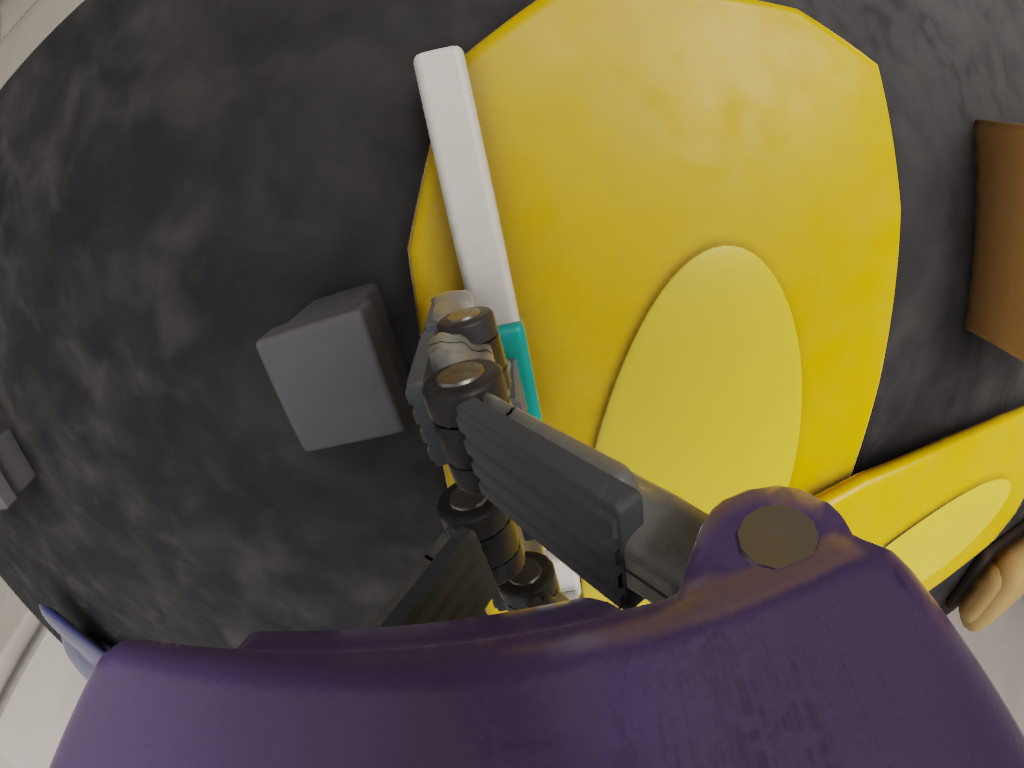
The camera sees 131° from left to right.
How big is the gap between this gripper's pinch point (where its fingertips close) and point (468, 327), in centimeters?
4.7

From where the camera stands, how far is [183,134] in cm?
13.0

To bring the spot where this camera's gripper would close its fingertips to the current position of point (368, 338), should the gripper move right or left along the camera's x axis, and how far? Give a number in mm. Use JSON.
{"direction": "left", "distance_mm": 37}

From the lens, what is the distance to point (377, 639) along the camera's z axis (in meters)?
0.039

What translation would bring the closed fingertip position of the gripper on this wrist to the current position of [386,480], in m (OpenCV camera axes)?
(-0.054, 0.040, 0.062)

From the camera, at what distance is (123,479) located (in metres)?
0.204

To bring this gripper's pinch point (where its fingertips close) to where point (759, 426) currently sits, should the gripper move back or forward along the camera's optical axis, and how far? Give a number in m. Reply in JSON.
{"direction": "forward", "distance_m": 0.038}

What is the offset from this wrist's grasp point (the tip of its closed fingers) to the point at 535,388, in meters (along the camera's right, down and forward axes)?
(0.015, -0.005, 0.014)

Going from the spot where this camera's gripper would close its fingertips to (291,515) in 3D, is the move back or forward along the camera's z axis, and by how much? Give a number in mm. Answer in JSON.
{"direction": "forward", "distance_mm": 71}

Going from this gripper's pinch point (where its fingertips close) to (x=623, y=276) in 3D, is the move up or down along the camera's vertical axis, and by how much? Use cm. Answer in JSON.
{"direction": "up", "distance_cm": 4.6}

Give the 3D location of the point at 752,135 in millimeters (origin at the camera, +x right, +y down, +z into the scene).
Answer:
(90, -94, 134)

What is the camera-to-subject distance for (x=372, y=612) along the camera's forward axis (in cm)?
25.7

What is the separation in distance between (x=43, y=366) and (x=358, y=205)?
0.236m

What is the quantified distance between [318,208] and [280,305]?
0.044 meters

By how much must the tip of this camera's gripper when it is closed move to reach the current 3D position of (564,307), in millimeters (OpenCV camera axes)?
(26, -35, 15)

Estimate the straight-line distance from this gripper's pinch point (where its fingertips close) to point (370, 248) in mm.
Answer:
77

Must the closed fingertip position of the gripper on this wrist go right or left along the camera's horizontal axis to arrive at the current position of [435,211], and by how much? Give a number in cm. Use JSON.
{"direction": "left", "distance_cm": 1.9}

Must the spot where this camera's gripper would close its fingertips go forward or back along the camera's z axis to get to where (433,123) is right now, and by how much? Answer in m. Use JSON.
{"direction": "back", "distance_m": 0.027}

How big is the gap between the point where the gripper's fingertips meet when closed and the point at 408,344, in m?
0.053

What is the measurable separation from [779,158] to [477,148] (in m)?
0.116
